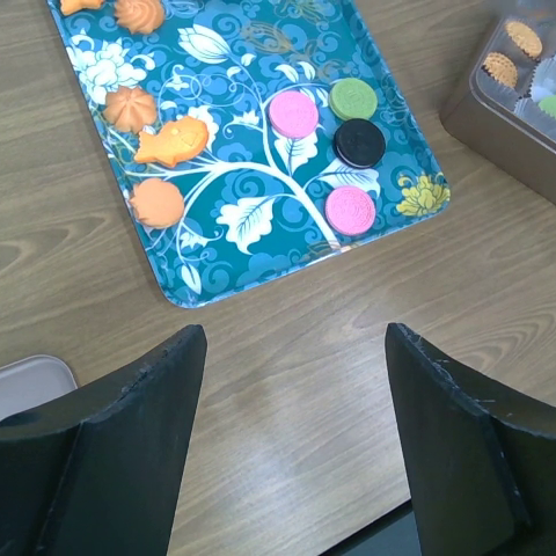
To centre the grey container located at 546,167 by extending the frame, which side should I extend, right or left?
right
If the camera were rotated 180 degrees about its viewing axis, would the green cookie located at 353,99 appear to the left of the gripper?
yes
